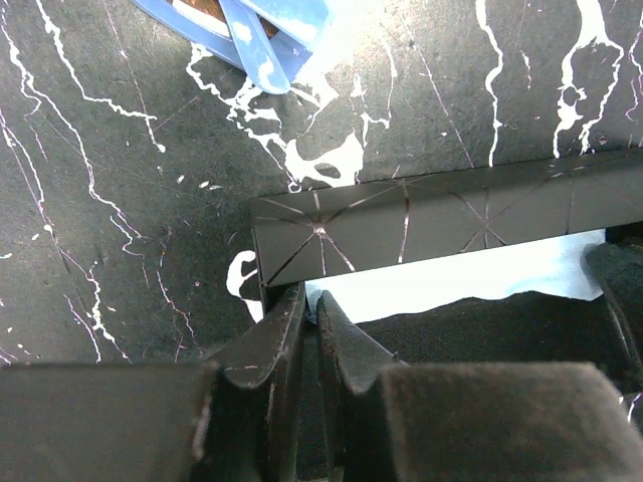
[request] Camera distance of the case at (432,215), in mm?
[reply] 119 mm
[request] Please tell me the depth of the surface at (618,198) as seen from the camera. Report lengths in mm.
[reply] 128 mm
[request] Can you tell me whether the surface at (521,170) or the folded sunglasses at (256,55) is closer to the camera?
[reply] the folded sunglasses at (256,55)
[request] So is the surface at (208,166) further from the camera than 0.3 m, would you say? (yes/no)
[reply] no
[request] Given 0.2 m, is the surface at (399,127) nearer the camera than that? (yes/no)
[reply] yes
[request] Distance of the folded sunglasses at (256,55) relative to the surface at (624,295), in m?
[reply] 0.156 m
